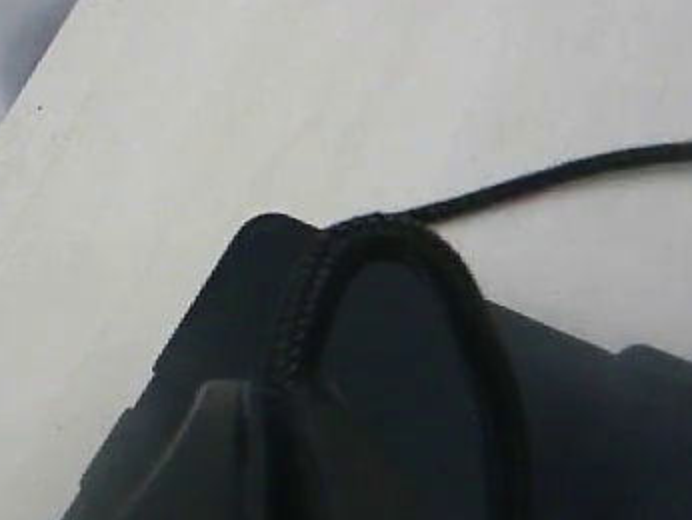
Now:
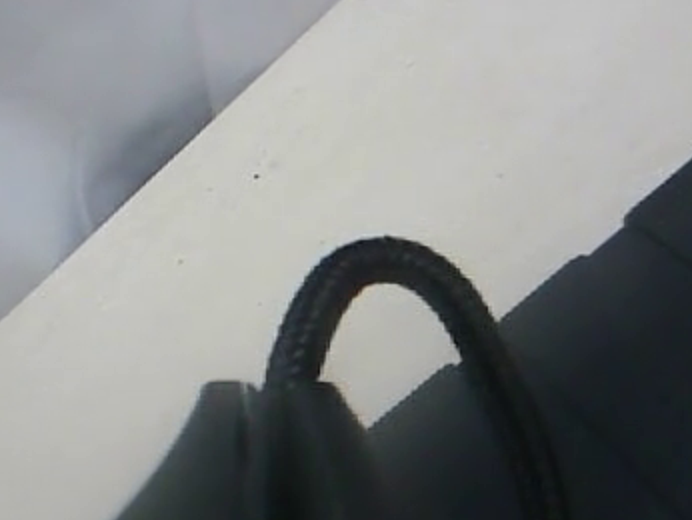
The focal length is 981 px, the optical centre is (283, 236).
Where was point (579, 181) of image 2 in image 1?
[158, 321]
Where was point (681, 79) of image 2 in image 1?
[211, 221]
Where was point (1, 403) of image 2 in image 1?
out of view
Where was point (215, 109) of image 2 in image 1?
out of view
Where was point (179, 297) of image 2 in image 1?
out of view
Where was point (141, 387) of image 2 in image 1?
out of view
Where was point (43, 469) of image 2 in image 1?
out of view
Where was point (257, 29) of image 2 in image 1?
out of view
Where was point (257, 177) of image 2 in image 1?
out of view
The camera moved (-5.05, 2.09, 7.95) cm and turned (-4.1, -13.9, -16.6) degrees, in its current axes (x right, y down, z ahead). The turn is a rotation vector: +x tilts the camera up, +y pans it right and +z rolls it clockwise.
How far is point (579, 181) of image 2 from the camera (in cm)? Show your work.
In image 1: (158, 321)
Lens distortion: small
Without the rotation = (158, 321) rotated by (4.1, 13.9, 16.6) degrees = (385, 246)
Disparity in x = 385 − 579 = -194 px
Pixels from centre = 385 − 283 = 102 px
Depth = (focal length × move right − pixels from centre × move ahead) ÷ disparity = (981 × (-5.05) − 102 × 7.95) ÷ (-194) = (-4954.05 − 810.9) ÷ (-194) = -5764.95 ÷ (-194) = 29.7 cm
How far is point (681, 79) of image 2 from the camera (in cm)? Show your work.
In image 1: (211, 221)
Lens distortion: small
Without the rotation = (211, 221) rotated by (4.1, 13.9, 16.6) degrees = (465, 165)
Disparity in x = 465 − 681 = -216 px
Pixels from centre = 465 − 283 = 182 px
Depth = (focal length × move right − pixels from centre × move ahead) ÷ disparity = (981 × (-5.05) − 182 × 7.95) ÷ (-216) = (-4954.05 − 1446.9) ÷ (-216) = -6400.95 ÷ (-216) = 29.6 cm
